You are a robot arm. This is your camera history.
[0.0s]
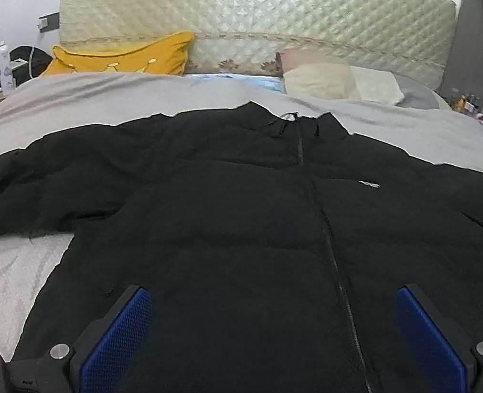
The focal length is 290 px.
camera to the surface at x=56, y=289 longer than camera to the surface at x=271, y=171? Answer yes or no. no
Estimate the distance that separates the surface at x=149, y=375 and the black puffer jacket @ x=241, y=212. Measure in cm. 20.0 cm
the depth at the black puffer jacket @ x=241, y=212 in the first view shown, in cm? 32.9 cm
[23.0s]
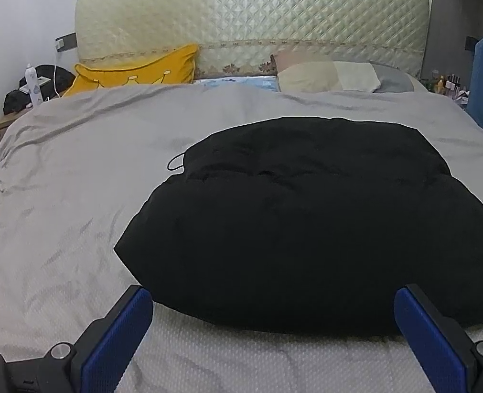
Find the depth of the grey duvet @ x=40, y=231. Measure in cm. 49.4 cm
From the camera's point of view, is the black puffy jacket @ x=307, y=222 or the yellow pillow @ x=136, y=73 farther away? the yellow pillow
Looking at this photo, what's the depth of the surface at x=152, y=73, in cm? 110.3 cm
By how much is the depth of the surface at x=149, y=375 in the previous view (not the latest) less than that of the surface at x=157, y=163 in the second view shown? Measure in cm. 47.5 cm
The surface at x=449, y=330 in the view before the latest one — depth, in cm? 7.0 cm
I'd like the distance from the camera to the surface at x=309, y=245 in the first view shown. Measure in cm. 29.2 cm
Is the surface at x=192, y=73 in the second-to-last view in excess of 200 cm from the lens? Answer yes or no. no
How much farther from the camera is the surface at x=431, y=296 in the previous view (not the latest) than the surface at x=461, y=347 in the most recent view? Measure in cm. 17.0 cm
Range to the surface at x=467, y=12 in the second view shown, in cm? 98.4 cm
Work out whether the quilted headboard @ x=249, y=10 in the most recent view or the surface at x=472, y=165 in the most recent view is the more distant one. the quilted headboard @ x=249, y=10 in the most recent view
